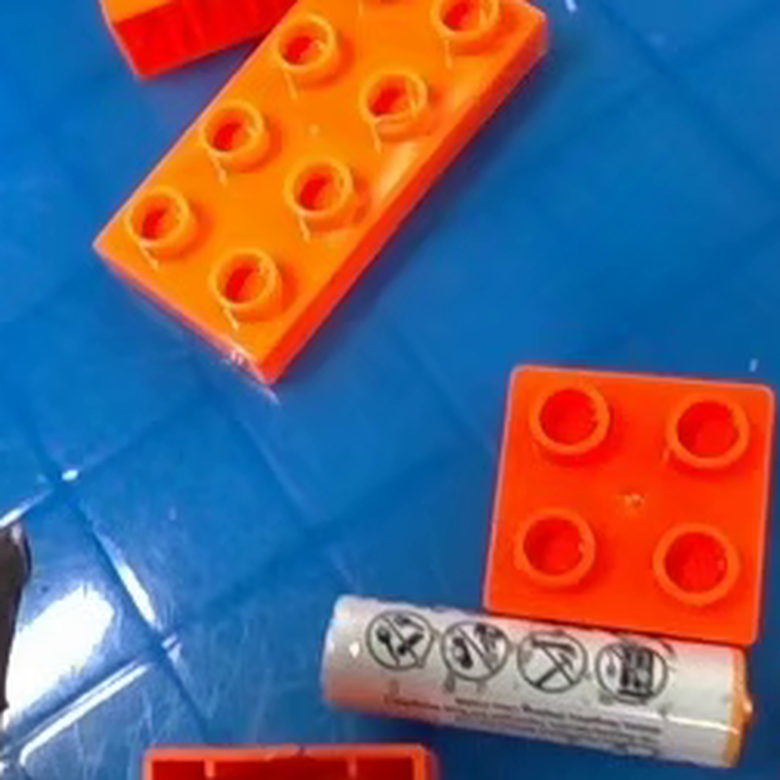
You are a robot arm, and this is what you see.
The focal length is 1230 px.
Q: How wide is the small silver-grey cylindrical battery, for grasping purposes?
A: 1.3 centimeters
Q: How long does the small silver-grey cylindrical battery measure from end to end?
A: 4.7 centimeters
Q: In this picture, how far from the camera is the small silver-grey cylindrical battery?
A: 13.4 centimeters
